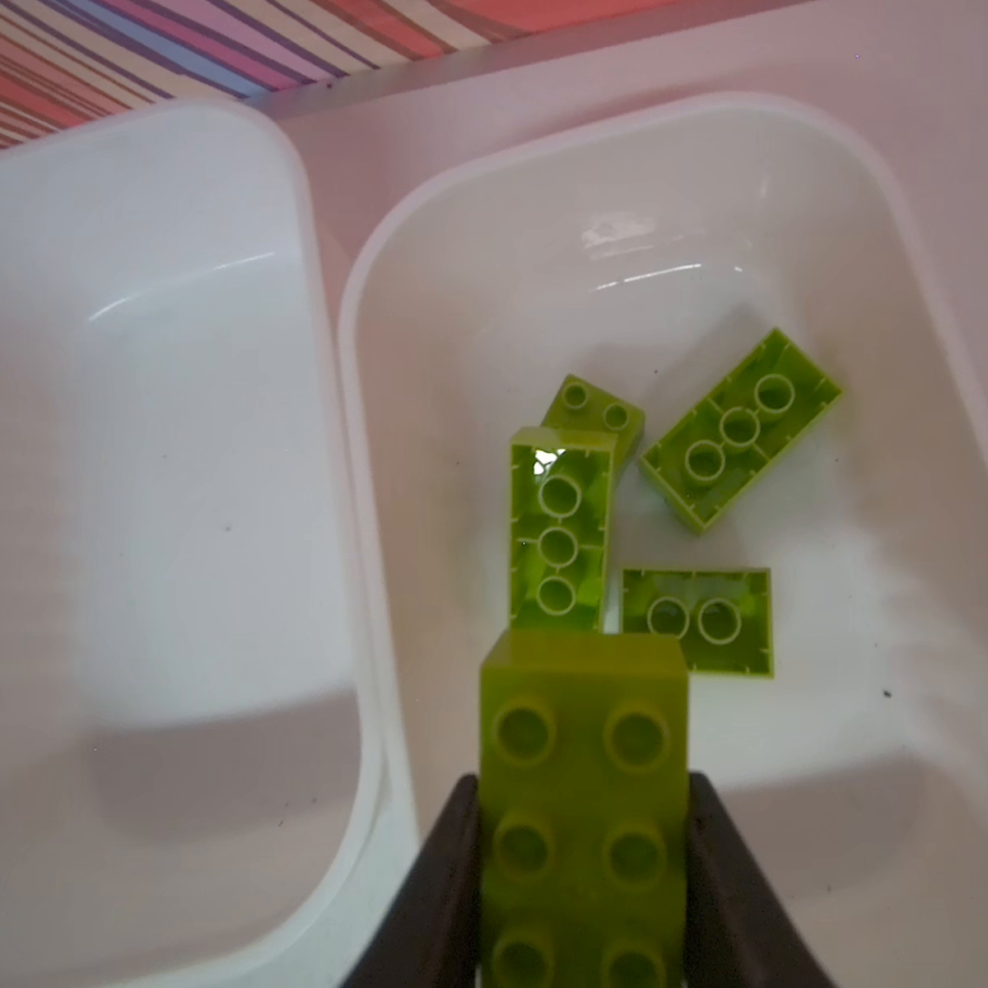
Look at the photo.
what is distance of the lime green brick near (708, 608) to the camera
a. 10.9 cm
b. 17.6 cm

b

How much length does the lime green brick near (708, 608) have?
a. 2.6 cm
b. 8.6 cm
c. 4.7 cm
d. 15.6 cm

c

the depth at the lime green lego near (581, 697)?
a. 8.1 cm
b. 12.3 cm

a

